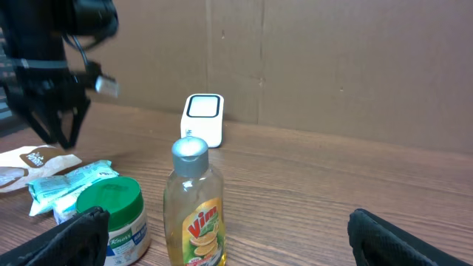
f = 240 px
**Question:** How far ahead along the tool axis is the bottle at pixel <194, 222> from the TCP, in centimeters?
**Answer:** 8.8

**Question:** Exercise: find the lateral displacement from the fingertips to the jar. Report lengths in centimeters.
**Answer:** 13.3 left

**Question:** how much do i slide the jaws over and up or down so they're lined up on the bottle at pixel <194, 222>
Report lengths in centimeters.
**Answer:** 3.6 left; 8.9 down

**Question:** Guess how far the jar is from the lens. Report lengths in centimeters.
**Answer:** 26.2

